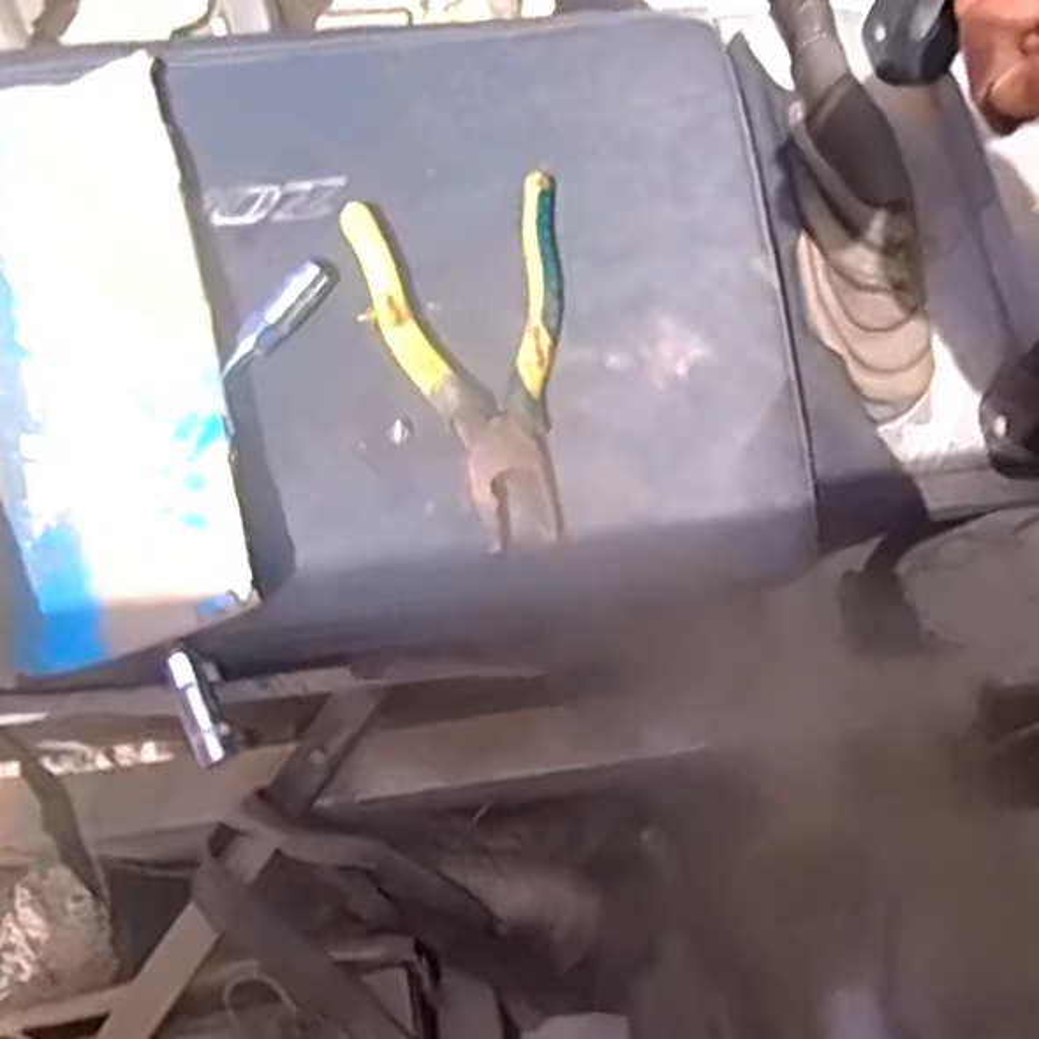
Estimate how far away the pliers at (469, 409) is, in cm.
51.2
